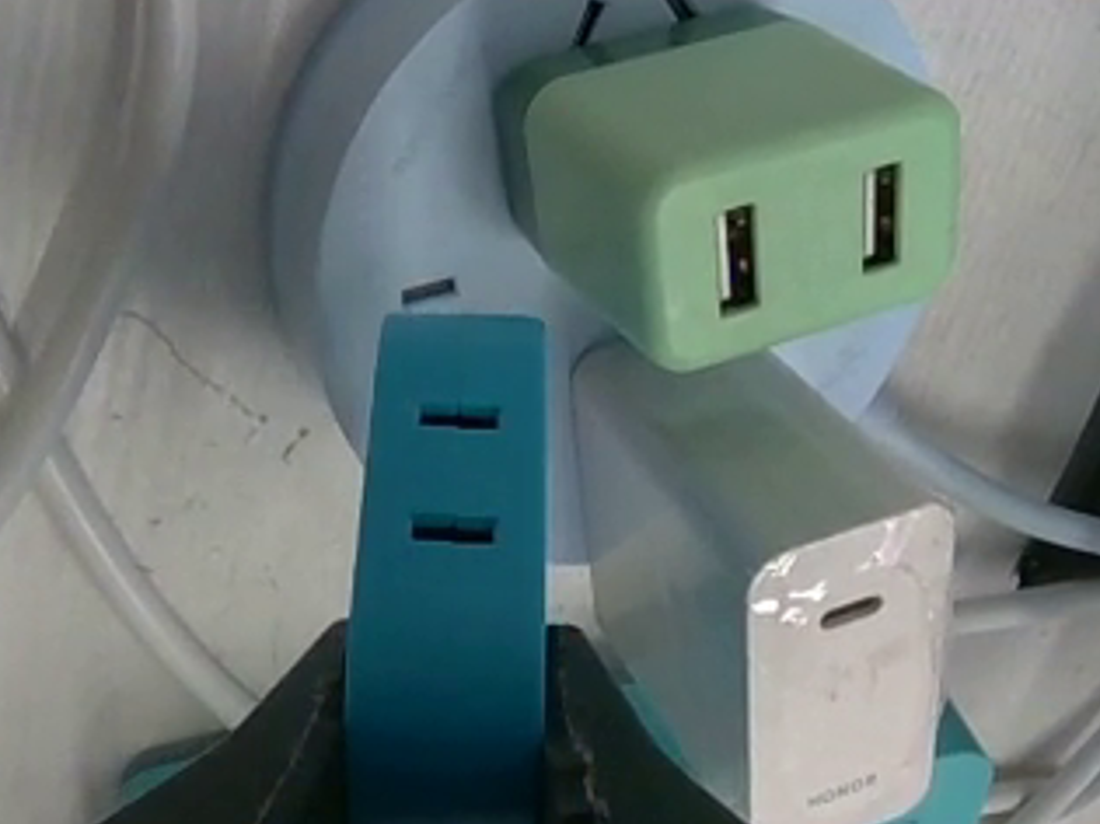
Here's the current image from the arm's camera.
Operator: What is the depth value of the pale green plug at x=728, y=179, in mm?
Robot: 148 millimetres.
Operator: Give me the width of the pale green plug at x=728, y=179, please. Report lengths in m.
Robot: 0.051 metres.
